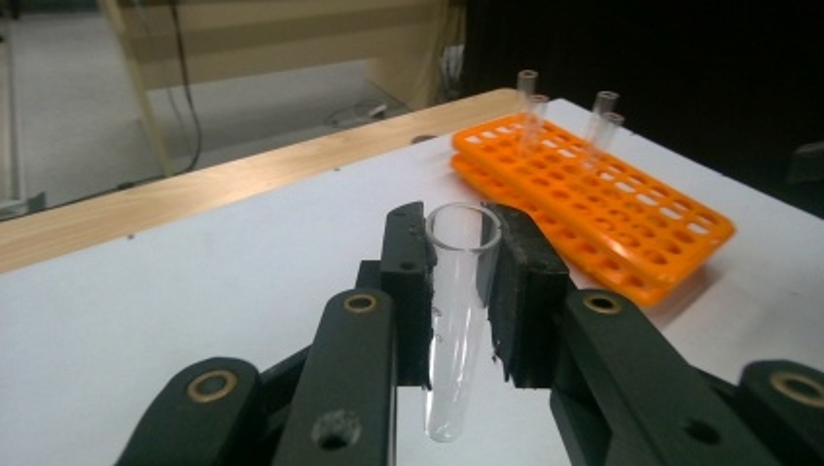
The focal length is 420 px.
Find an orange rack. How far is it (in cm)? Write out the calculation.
Location: (628, 228)
Endpoints: (457, 134), (694, 267)
Size in pixels = sqrt((694 - 457)^2 + (267 - 134)^2) = 272 px
Actual size ≈ 24.0 cm
Depth = focal length * actual size / size in pixels = 420 * 24.0 / 272 = 37.1 cm
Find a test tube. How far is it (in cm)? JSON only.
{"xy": [461, 224], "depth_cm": 10.5}
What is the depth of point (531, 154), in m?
0.386
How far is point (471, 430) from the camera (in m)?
0.252
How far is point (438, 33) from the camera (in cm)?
177.5
